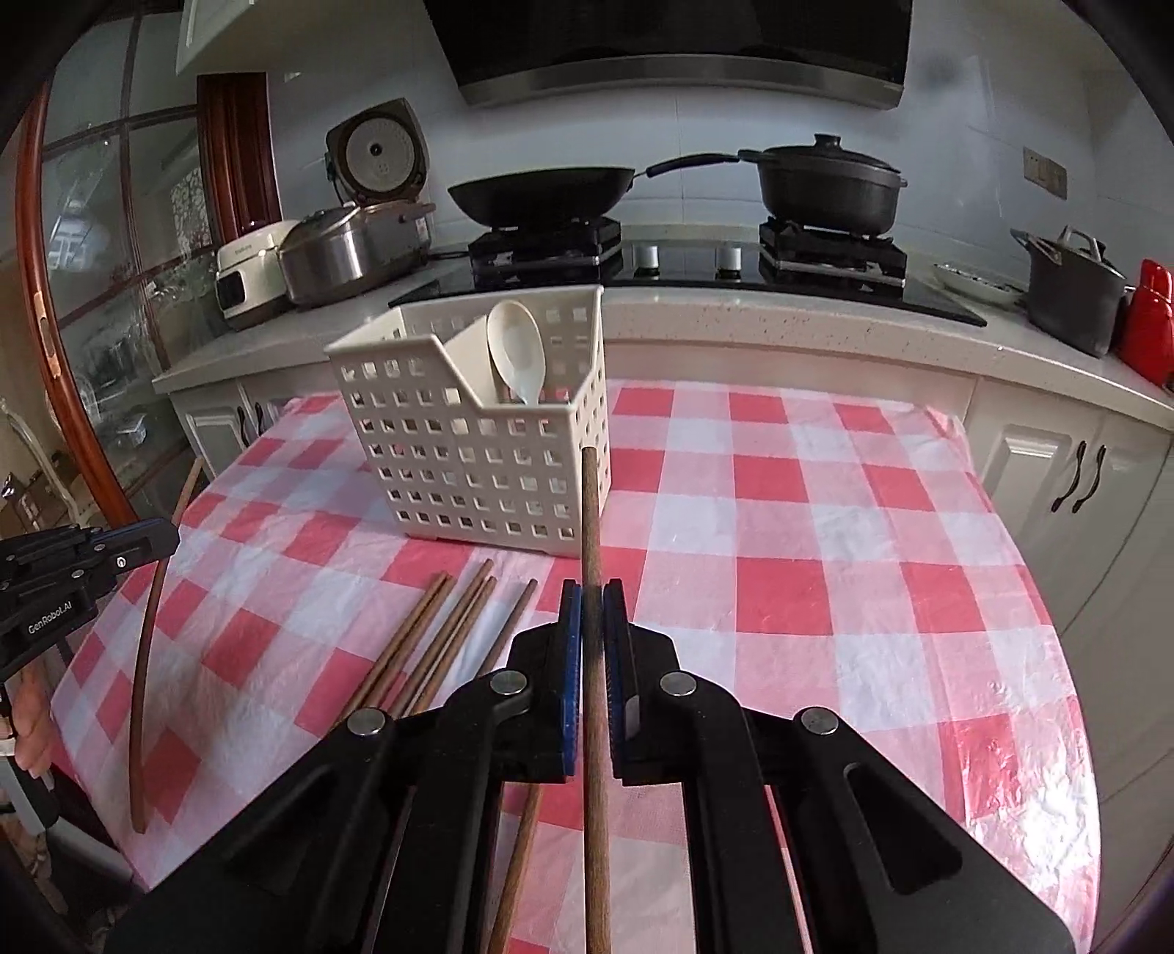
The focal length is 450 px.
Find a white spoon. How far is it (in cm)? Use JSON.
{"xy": [518, 353], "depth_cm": 27.9}
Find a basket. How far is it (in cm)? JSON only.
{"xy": [470, 456], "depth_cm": 25.0}
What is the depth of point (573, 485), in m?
0.244
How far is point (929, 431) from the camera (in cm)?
36.5
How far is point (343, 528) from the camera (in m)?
0.326
